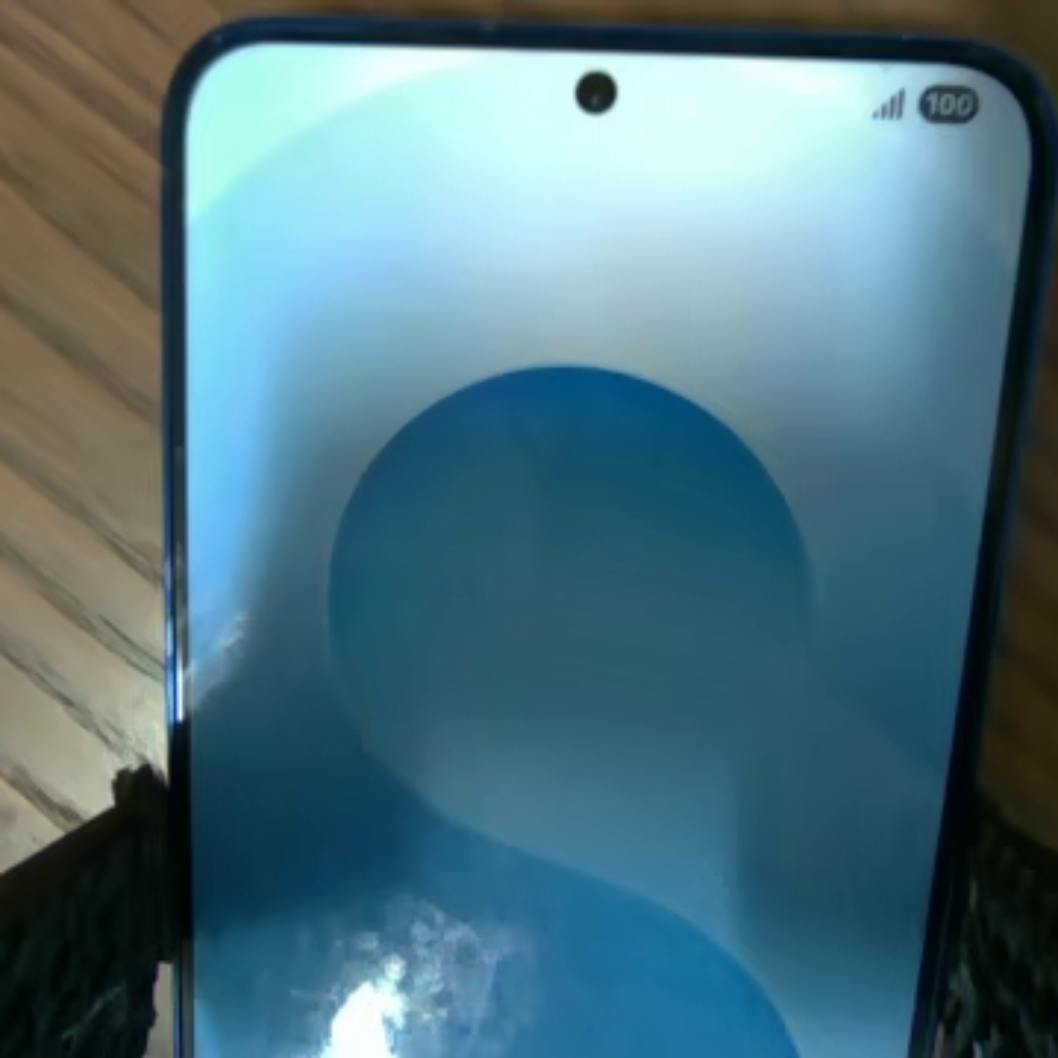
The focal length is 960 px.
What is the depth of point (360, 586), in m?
0.087
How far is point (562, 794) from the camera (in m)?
0.088
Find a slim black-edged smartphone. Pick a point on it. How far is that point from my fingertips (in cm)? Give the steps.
Where the fingertips would meet: pixel (547, 868), depth ≈ 9.5 cm
Slim black-edged smartphone: pixel (580, 530), depth ≈ 8.5 cm
Ahead = object depth - fingertip depth = 8.5 - 9.5 = -1.0 cm
Right of the fingertips ≈ 0.3 cm
Down from the fingertips ≈ -3.4 cm
Distance = sqrt(ahead^2 + right^2 + down^2) = sqrt((-1.0)^2 + 0.3^2 + (-3.4)^2) = 3.6 cm
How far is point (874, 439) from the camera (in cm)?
8.2
